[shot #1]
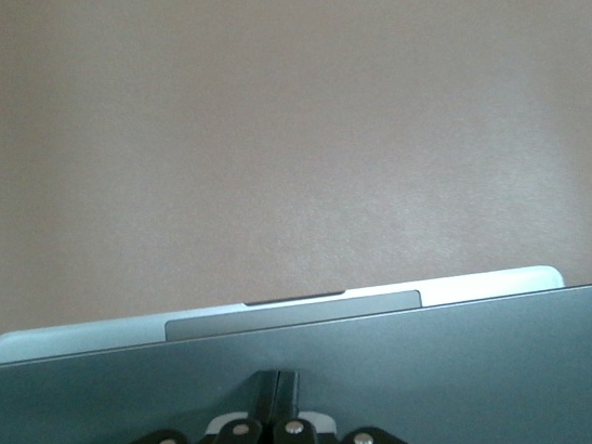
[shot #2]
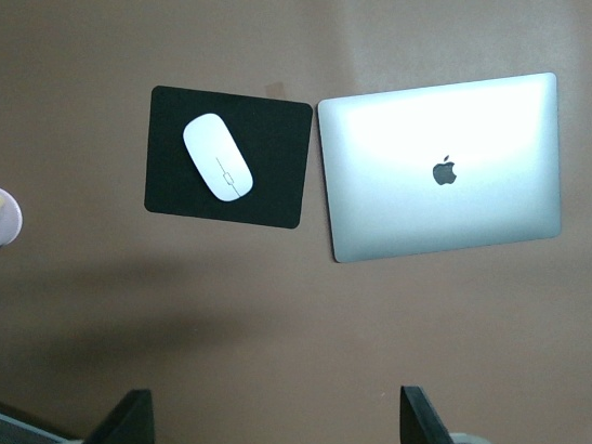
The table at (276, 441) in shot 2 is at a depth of 59.2 cm.
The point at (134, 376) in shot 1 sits 15.9 cm from the camera.
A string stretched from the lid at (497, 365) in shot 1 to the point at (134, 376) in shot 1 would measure 14.5 cm.
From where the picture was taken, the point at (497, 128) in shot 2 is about 53.2 cm away.
